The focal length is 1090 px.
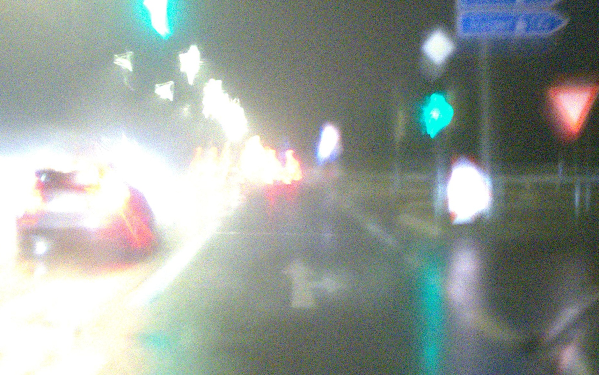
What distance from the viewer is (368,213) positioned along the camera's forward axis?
27925mm

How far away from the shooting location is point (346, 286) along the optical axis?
12493 millimetres

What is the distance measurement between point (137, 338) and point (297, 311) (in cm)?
206

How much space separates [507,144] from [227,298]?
44.2 feet

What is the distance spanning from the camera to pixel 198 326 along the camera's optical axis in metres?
9.53

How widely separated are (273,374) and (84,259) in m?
8.30

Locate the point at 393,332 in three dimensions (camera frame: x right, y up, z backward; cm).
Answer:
(80, -123, -935)

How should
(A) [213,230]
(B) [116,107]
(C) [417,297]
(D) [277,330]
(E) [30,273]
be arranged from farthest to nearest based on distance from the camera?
(A) [213,230], (E) [30,273], (C) [417,297], (D) [277,330], (B) [116,107]

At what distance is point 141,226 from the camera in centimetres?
1666

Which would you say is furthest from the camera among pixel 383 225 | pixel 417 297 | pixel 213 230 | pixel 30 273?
pixel 383 225

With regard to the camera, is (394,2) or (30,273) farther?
(394,2)

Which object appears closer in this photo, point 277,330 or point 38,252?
point 277,330

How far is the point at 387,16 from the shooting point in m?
26.7

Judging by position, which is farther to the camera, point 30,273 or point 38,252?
point 38,252

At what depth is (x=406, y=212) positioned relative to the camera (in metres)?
23.3

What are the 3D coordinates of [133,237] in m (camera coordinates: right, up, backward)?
(-2.48, -0.74, -16.31)

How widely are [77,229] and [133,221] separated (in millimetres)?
846

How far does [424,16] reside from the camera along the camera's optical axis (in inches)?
1045

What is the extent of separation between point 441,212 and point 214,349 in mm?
15331

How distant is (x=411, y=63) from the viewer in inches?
1056

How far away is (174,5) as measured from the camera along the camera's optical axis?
85.6 ft

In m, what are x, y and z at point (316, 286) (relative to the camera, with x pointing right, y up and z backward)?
(0.19, -1.09, -12.18)

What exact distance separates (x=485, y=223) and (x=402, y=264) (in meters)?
8.72
